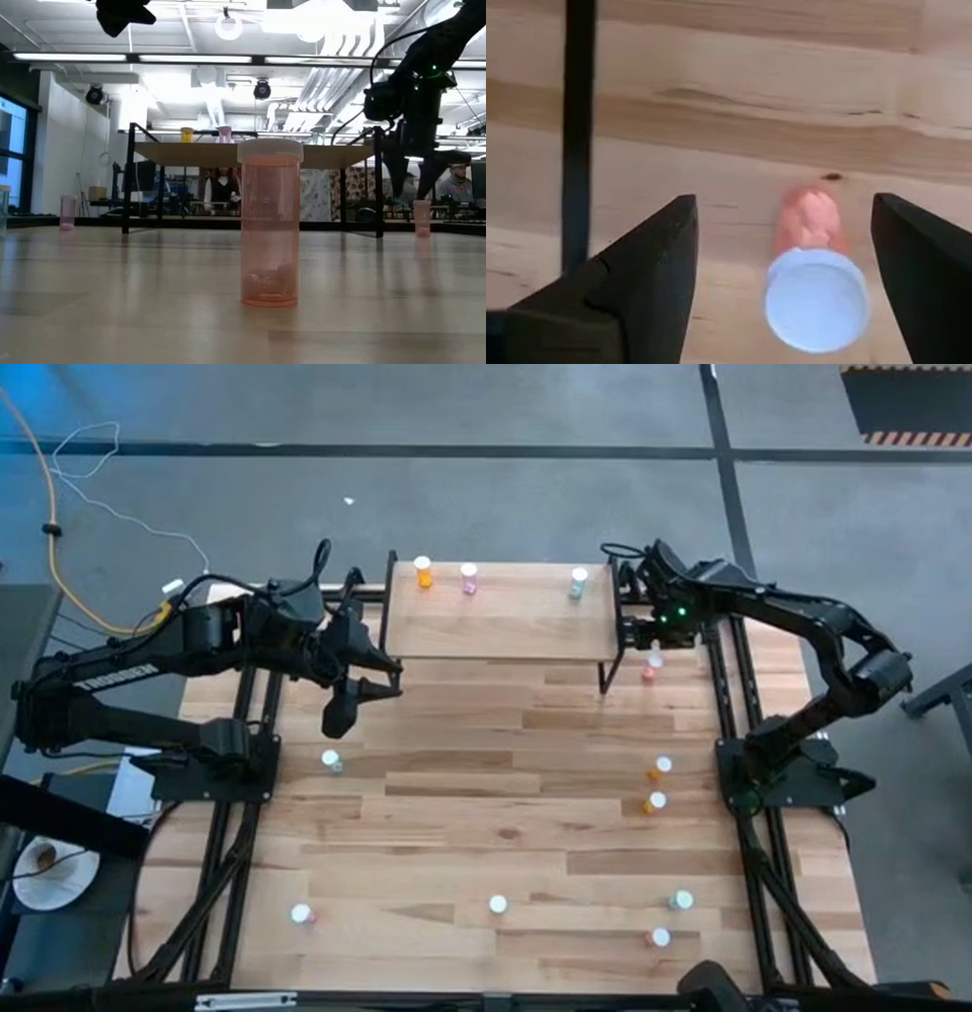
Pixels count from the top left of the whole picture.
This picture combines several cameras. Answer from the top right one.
In the wrist-mounted camera's picture, how far above or below the tool's aim does the pink bottle located at x=814, y=270 appear (m)? Just the number. Positive means up. Answer: -0.016
Where does the pink bottle located at x=814, y=270 sit laterally compared with the fingertips (m)? Just the number. Count right as positive. Answer: 0.006
please estimate depth for the pink bottle located at x=814, y=270
Give it in m. Just the number. Answer: 0.116
